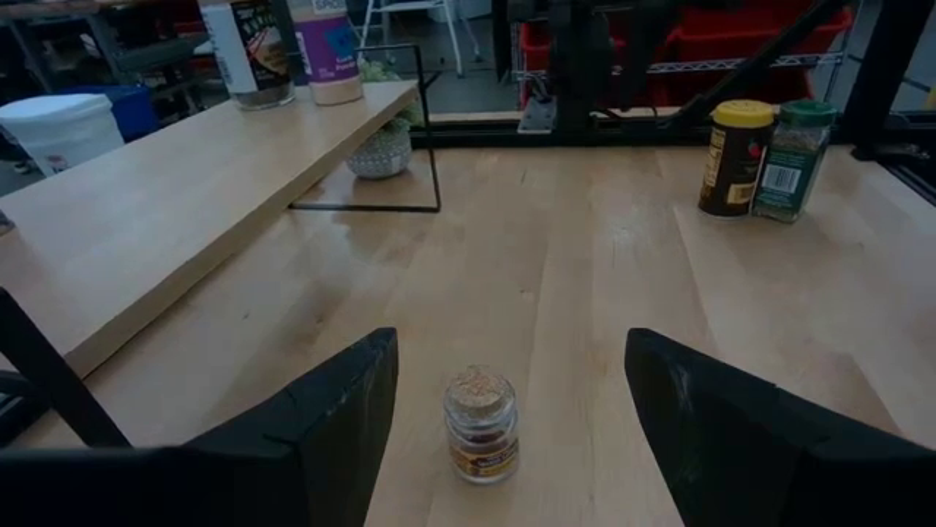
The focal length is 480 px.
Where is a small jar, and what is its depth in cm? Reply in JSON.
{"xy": [478, 403], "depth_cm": 23.9}
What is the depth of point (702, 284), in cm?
39.4
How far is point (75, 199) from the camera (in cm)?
28.4
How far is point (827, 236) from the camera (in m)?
0.44
